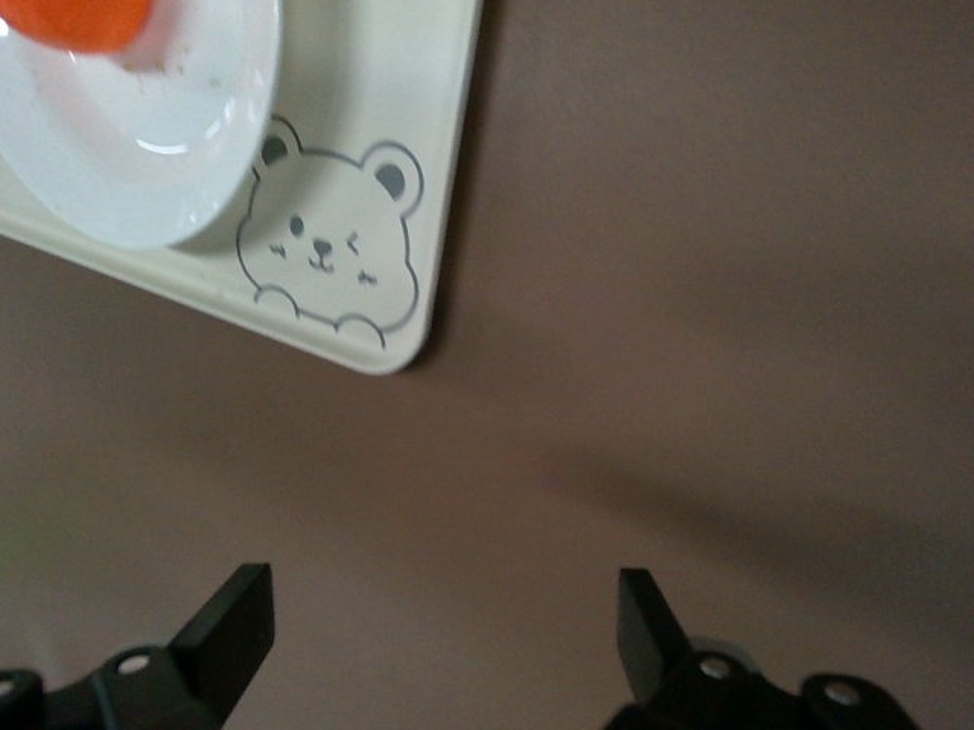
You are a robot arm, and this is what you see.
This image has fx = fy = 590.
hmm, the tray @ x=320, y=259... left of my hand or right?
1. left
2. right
1. left
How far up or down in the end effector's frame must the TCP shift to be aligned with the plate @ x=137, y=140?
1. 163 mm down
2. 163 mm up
2. 163 mm up
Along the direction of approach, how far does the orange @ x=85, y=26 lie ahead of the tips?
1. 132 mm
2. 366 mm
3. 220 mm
1. 132 mm
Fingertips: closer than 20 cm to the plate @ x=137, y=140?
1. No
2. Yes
1. No
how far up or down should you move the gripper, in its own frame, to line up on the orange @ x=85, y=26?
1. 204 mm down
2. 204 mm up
2. 204 mm up
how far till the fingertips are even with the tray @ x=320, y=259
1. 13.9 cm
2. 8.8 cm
1. 13.9 cm
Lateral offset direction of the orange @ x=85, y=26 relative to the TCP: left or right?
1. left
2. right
1. left
